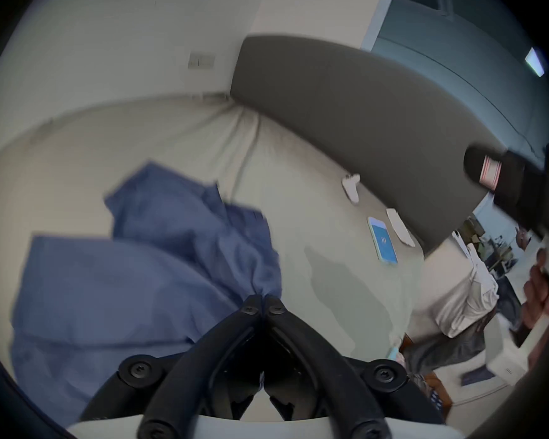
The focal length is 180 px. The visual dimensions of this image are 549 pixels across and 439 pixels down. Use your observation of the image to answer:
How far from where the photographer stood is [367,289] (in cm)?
30.3

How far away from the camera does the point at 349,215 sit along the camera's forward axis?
44.7 centimetres

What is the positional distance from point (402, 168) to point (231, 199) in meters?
0.568

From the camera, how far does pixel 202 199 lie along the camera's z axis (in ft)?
0.973

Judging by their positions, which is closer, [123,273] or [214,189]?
[123,273]

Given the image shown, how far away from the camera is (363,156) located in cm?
59.6

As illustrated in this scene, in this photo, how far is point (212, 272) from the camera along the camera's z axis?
0.202 m

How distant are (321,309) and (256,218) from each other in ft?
0.618

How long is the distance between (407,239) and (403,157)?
10.73 inches

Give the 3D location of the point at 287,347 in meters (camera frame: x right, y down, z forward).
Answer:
(0.006, 0.053, 0.063)

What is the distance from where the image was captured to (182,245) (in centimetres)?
22.0

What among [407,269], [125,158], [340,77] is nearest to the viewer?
[125,158]

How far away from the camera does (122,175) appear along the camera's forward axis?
29.1 cm

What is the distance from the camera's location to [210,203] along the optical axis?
0.300 m

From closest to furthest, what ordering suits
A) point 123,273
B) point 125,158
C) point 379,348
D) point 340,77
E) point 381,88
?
point 123,273 < point 379,348 < point 125,158 < point 381,88 < point 340,77

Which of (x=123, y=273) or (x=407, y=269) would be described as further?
(x=407, y=269)

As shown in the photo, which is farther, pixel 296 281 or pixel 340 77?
pixel 340 77

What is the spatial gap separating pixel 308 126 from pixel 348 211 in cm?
47.6

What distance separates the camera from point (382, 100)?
1.492 ft

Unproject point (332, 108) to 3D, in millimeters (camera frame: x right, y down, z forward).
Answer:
(238, -440, 602)

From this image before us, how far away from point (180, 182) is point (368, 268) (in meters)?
0.425

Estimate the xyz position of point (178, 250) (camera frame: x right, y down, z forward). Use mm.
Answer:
(-129, 43, 217)

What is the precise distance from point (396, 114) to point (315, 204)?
1.458 feet
